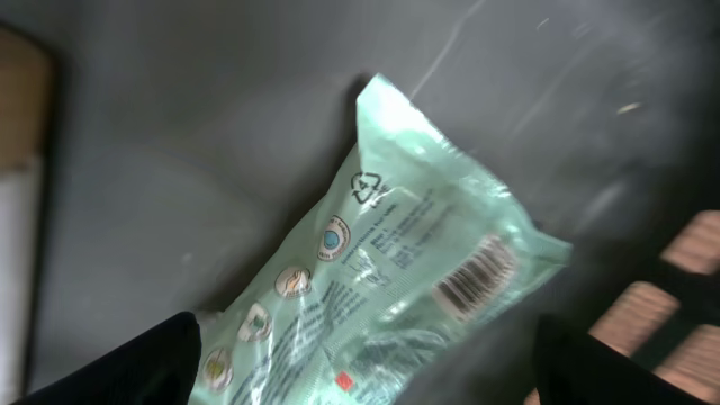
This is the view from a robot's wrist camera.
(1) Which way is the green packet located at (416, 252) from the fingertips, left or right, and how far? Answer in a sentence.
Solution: For the fingers to line up with the green packet located at (416, 252), the hand should shift 1.8 cm right.
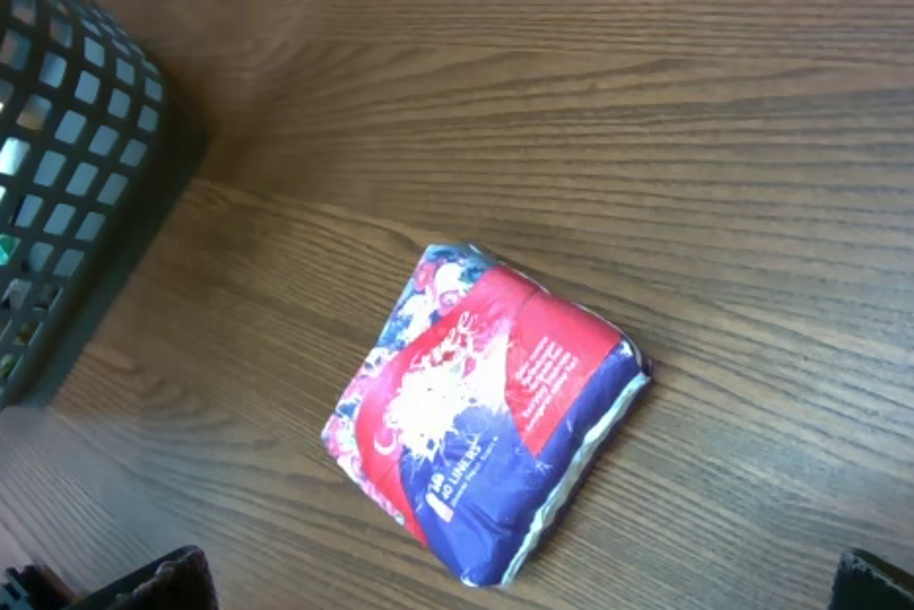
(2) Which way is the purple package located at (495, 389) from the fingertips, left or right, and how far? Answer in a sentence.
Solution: For the fingers to line up with the purple package located at (495, 389), the hand should shift 1.1 cm left.
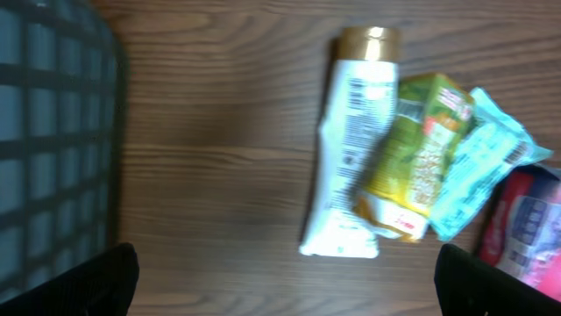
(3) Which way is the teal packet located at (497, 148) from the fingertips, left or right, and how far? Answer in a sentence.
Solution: For the fingers to line up with the teal packet located at (497, 148), the hand should shift 18.7 cm right.
